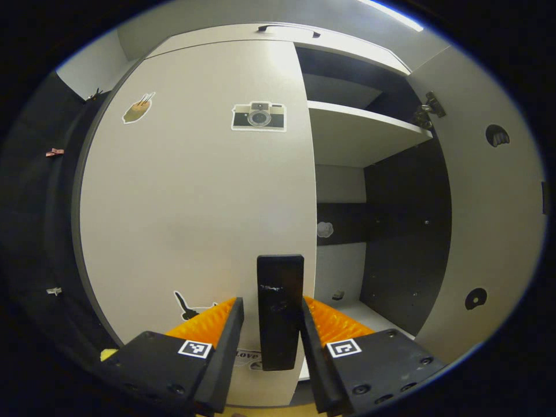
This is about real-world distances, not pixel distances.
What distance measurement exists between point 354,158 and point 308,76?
0.229m

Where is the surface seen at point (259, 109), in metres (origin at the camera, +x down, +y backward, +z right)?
(-0.101, -0.145, -0.015)

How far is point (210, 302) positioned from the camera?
129mm

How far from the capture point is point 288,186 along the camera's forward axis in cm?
14.3

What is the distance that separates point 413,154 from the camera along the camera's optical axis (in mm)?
266

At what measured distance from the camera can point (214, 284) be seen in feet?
0.429

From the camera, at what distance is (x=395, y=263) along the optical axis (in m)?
0.329

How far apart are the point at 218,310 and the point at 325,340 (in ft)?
0.254

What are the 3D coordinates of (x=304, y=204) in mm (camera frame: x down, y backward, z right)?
(-3, -143, 21)

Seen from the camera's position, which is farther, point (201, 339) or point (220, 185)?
point (220, 185)

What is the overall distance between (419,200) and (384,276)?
21.8cm

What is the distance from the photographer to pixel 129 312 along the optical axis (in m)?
0.115

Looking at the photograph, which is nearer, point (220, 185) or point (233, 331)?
point (233, 331)

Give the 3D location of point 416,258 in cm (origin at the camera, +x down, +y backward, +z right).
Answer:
(10.3, -26.5, 26.3)

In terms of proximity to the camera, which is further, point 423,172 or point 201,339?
point 423,172

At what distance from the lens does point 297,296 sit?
10.8cm

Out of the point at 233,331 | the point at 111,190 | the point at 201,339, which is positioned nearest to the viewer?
the point at 201,339

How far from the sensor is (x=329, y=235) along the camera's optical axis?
41.9 centimetres

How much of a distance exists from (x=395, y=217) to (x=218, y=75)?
1.353ft

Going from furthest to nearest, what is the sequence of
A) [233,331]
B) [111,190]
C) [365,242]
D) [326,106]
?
[365,242] > [326,106] > [111,190] > [233,331]

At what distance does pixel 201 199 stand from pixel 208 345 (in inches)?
4.46

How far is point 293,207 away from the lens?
142 mm

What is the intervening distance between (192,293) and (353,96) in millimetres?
523
